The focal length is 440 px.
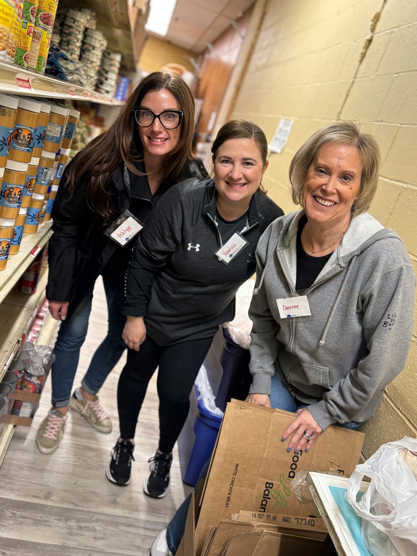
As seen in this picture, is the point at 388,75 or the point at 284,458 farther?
the point at 388,75

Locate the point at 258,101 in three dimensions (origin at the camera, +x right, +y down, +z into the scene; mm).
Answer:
(580, -2045, 5126)

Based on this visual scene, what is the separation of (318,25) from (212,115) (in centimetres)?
361

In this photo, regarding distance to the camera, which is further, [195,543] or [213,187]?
[213,187]

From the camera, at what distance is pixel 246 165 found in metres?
1.60

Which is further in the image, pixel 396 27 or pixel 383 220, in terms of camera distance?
pixel 396 27

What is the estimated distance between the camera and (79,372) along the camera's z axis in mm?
2835

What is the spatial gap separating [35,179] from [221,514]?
4.25 feet

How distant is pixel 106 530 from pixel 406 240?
1.70m

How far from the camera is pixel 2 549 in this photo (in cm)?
162

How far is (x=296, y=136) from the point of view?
3605 mm

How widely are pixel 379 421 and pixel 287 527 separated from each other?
58cm

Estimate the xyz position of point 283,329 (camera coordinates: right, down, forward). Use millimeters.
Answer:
(269, 182, 1581)

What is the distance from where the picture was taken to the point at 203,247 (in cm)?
170

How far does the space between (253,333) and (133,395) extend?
24.2 inches

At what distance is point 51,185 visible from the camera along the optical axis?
184cm

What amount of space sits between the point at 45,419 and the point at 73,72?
1.70 meters

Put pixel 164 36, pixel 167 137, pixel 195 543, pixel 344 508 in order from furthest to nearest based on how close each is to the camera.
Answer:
pixel 164 36 → pixel 167 137 → pixel 195 543 → pixel 344 508

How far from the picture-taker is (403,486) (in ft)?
3.33

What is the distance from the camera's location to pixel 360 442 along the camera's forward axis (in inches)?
60.4

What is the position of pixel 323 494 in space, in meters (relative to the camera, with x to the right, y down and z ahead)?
(0.30, 0.56, 1.15)

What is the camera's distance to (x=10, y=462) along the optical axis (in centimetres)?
200

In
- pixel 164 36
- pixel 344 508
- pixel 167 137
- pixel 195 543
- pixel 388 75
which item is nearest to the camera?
pixel 344 508
